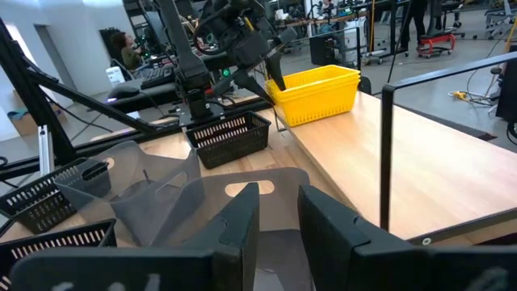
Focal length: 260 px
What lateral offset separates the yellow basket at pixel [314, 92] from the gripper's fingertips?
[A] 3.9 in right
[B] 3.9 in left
A
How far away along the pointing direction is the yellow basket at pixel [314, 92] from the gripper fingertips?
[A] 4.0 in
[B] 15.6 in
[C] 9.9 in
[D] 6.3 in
B
